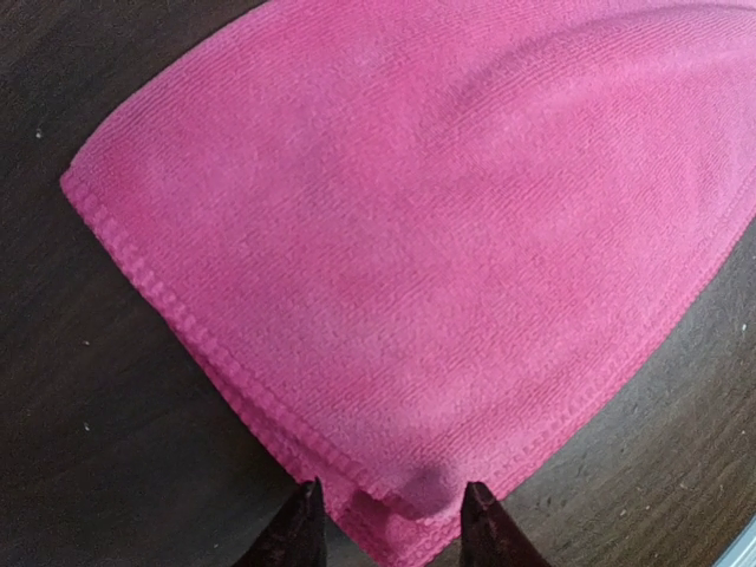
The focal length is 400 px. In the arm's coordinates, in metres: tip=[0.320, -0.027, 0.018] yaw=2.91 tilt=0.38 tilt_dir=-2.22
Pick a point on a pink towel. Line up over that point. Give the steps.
Pink towel: at (421, 223)
Where the gripper would land: (389, 490)
Error right in the picture ~ 0.007 m
Error up in the picture ~ 0.070 m
Picture right, in the arm's axes = (cos(yaw), sin(yaw)) = (cos(2.91), sin(2.91)) = (-0.973, 0.230)
Picture up, in the arm's axes = (-sin(yaw), cos(yaw)) = (-0.230, -0.973)
Move = error right * picture right + error up * picture up = 0.007 * (-0.973, 0.230) + 0.070 * (-0.230, -0.973) = (-0.023, -0.067) m
New position = tip + move = (0.320, -0.027) + (-0.023, -0.067) = (0.297, -0.094) m
Length of the move = sqrt((-0.023)**2 + (-0.067)**2) = 0.071 m
Lined up to begin with (within 0.02 m)? 0.071 >= 0.02, so no
